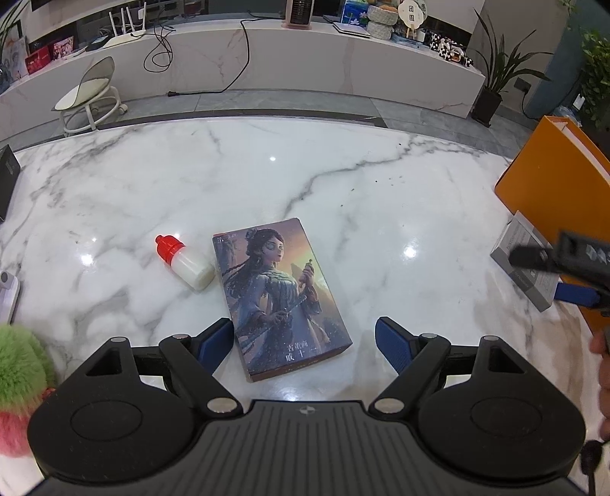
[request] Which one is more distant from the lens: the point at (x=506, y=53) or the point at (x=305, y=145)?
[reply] point at (x=506, y=53)
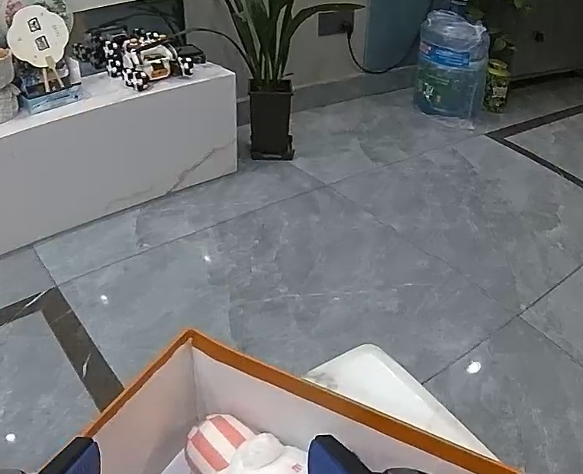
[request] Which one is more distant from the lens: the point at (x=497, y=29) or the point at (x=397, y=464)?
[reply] point at (x=497, y=29)
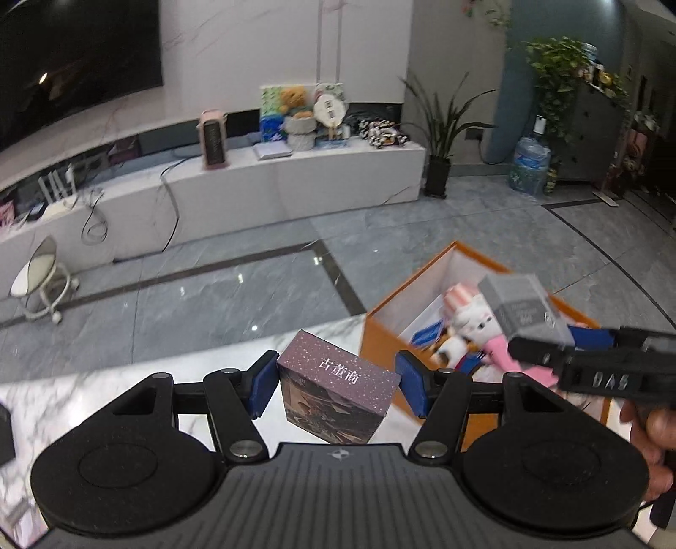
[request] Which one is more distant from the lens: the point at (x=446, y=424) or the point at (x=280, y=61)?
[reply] point at (x=280, y=61)
